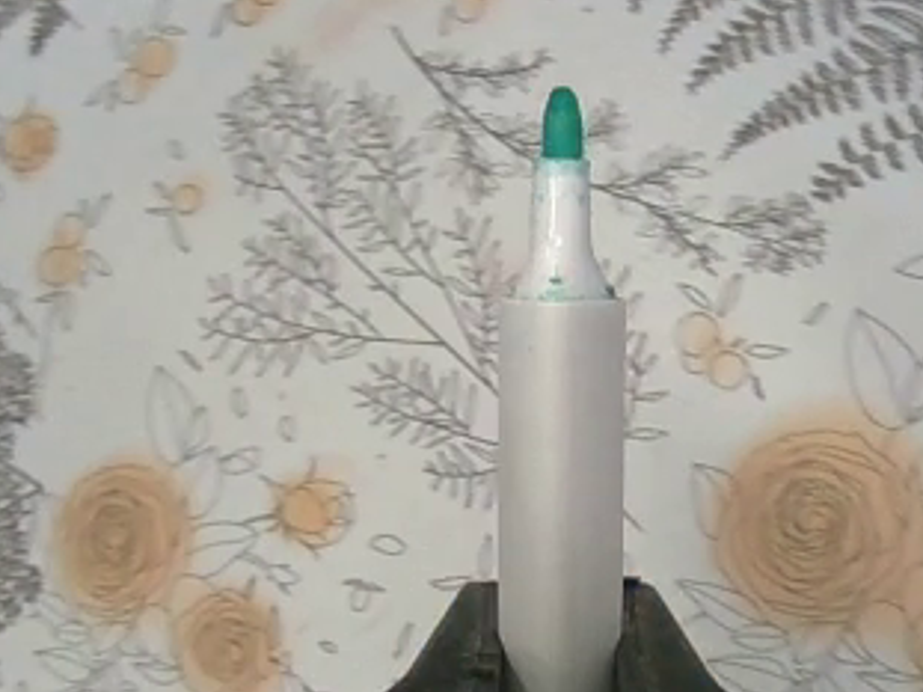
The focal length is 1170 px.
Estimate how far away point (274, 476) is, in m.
0.279
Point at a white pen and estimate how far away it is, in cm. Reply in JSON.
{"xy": [565, 322], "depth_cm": 11.1}
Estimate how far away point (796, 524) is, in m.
0.239
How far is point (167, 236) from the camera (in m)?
0.298
